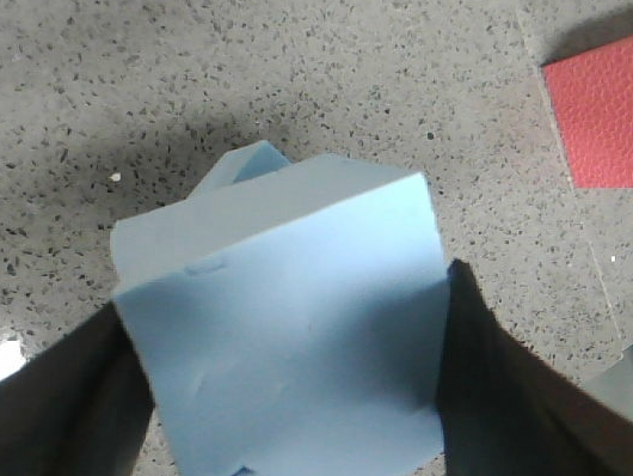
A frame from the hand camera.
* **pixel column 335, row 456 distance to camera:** 11.5 centimetres.
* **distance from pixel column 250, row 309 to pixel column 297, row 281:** 0.9 centimetres.
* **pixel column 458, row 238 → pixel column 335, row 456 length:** 16.4 centimetres.
